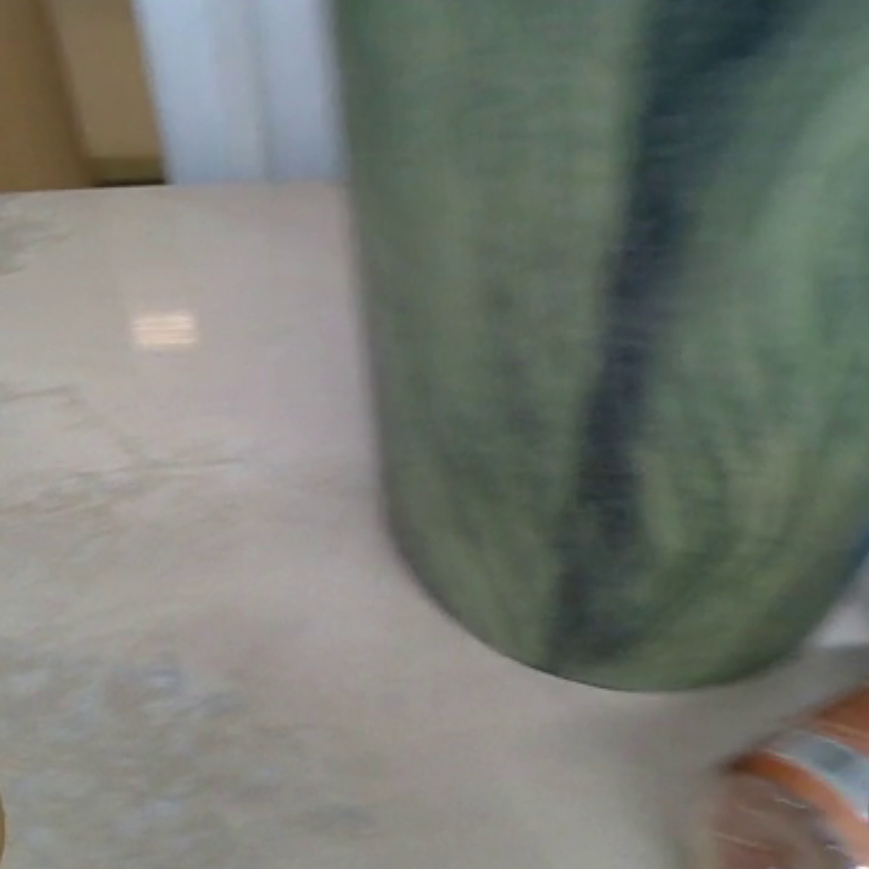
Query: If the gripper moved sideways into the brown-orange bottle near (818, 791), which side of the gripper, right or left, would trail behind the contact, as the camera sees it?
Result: Left
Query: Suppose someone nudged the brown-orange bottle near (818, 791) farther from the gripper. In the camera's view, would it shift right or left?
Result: Right
